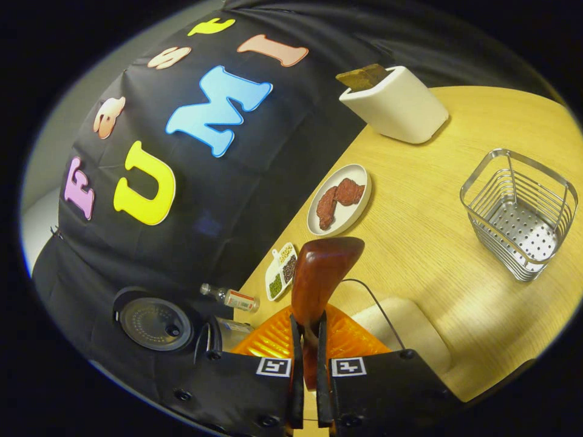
### Which one is closer up, the point at (288,250) or the point at (371,189)? Reply in plain English.
It looks like the point at (371,189) is nearer.

### For the point at (397,234) and the point at (237,246), whose distance to the camera is larger? Reply in plain English.
The point at (237,246) is deeper.

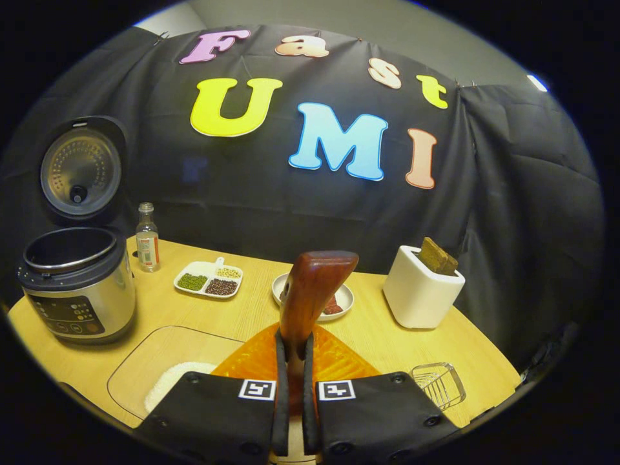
### Which one is closer up, the point at (352,112) or the point at (438,366)? Reply in plain English.
It looks like the point at (438,366) is nearer.

### For the point at (409,145) and the point at (382,281), whose distance to the camera is larger? Reply in plain English.
The point at (409,145) is deeper.

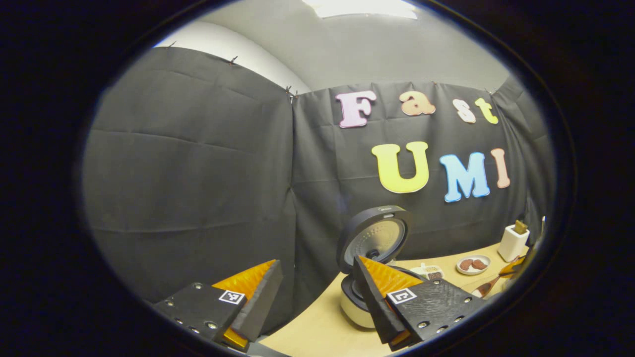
### Which one is closer up, the point at (256,206) or the point at (314,115)? Reply in plain English.
It looks like the point at (256,206) is nearer.

### For the point at (249,114) and the point at (207,192), whose distance to the camera is larger? Reply in plain English.
The point at (249,114) is deeper.

